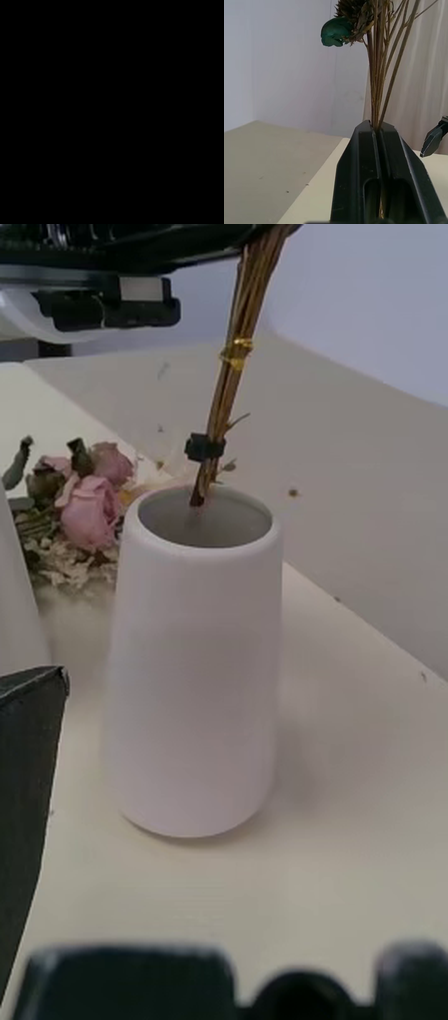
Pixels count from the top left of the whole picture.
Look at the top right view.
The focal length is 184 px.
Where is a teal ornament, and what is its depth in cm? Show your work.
Position in the image: (336, 31)
Edge pixels: (336, 17), (336, 46)
Size in pixels = 46 - 17 = 29 px
True size ≈ 1.5 cm
Depth = focal length * true size / size in pixels = 184 * 1.5 / 29 = 9.5 cm
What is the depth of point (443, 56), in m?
1.119
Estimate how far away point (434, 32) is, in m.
1.103
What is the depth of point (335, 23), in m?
0.096
